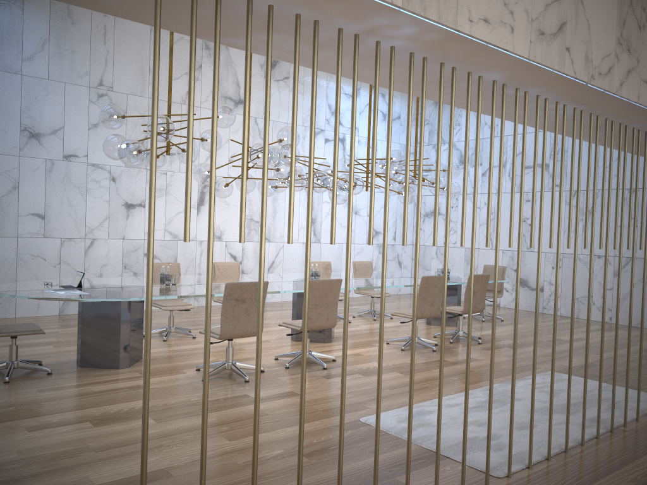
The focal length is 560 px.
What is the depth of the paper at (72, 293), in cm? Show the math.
Edges: (51, 293), (88, 293)
Actual size ≈ 35.5 cm
Apparent size = 88 - 51 = 37 px
Depth = focal length · actual size / apparent size = 560 · 35.5 / 37 = 537.3 cm
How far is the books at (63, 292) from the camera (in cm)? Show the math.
Edges: (48, 292), (82, 292)
Actual size ≈ 33.8 cm
Apparent size = 82 - 48 = 34 px
Depth = focal length · actual size / apparent size = 560 · 33.8 / 34 = 556.7 cm
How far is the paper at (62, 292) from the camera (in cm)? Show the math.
Edges: (45, 291), (81, 291)
Actual size ≈ 35.5 cm
Apparent size = 81 - 45 = 36 px
Depth = focal length · actual size / apparent size = 560 · 35.5 / 36 = 552.2 cm
